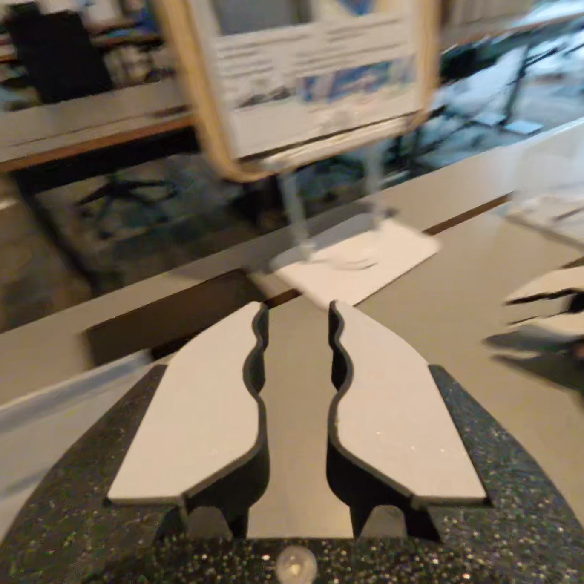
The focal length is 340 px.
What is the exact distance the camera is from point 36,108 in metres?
1.792

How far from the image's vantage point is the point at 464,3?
2250 millimetres

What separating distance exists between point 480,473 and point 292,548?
3.9 cm

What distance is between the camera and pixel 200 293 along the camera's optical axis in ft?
1.704

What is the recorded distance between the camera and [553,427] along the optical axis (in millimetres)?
310

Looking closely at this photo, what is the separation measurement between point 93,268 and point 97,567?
89.41 inches

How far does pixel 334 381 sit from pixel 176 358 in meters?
0.051

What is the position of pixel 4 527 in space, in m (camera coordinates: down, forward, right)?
(0.213, 0.289, -0.259)

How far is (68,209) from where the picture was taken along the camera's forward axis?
2.635 metres

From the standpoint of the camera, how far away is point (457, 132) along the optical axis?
3067 millimetres

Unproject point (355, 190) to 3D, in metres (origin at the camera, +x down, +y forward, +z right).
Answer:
(-0.666, 2.449, 0.435)

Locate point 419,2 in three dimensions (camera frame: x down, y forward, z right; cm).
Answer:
(-35.3, 47.7, 16.0)

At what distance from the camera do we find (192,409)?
7.7 cm

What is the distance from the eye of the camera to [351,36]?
451 mm

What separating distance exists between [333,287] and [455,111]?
131.92 inches

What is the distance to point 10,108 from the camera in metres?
2.752

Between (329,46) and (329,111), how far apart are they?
2.52 inches
